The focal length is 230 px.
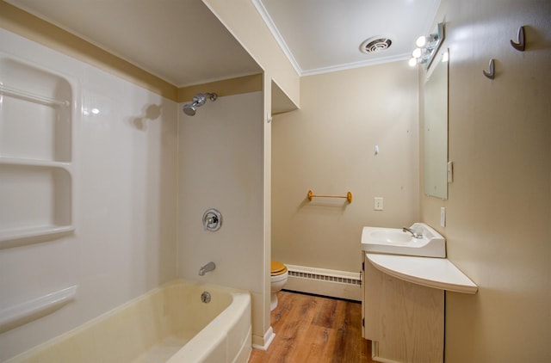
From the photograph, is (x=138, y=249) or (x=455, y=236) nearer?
(x=455, y=236)

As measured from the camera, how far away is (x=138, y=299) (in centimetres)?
156

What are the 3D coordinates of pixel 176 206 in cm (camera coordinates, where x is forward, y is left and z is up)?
(193, 85, -22)

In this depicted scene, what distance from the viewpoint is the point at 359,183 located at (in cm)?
239

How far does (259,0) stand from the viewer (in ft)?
5.22

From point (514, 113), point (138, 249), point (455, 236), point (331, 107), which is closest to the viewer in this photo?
point (514, 113)

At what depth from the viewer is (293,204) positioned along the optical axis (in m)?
2.64

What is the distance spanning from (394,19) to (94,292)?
111 inches

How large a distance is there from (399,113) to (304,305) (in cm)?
215

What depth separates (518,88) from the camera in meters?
0.79

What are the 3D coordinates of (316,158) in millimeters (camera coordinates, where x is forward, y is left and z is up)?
(2549, -463, 258)

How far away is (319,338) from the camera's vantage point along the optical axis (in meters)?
1.79

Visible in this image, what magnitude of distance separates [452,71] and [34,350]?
2.68m

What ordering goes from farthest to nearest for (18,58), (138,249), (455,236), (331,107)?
(331,107) > (138,249) > (455,236) > (18,58)

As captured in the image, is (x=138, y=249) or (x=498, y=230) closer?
(x=498, y=230)

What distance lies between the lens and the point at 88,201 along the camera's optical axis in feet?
4.32

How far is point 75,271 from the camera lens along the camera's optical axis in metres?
1.25

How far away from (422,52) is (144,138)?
2.28 meters

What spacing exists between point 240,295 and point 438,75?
7.01 ft

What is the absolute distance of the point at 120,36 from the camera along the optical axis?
4.29 feet

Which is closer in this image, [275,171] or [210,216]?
[210,216]

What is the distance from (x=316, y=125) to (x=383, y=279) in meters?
1.68

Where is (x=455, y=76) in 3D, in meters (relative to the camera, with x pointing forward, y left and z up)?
(1.32, -1.06, 0.61)
